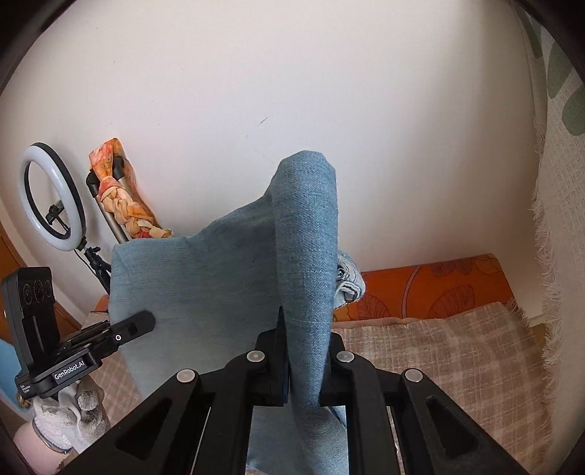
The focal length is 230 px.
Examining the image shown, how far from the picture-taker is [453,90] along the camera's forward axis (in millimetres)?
139

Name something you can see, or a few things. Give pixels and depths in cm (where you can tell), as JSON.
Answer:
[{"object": "orange flowered sheet", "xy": [431, 285], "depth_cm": 28.1}, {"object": "pants", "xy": [205, 292]}, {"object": "beige checked blanket", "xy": [439, 351], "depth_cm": 20.5}, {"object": "ring light", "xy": [51, 197]}]

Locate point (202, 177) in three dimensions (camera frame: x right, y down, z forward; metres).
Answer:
(-0.115, -0.091, 0.252)

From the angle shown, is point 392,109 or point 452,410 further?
point 392,109

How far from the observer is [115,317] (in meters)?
0.171

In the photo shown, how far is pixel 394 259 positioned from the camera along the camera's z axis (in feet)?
0.976

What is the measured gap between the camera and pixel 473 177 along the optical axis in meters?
0.195

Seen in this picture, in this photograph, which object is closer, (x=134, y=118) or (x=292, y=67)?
(x=292, y=67)

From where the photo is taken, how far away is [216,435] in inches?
1.65

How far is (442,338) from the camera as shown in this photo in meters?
0.211

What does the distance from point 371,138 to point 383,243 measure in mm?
138

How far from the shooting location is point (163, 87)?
0.566ft

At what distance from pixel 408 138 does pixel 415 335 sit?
22.5 centimetres

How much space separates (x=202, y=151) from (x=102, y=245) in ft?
1.184

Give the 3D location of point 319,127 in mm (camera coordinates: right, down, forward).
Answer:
(25, -123, 199)

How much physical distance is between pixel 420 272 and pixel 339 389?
29.6 cm

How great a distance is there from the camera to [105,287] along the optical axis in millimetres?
349

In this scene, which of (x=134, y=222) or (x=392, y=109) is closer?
(x=392, y=109)
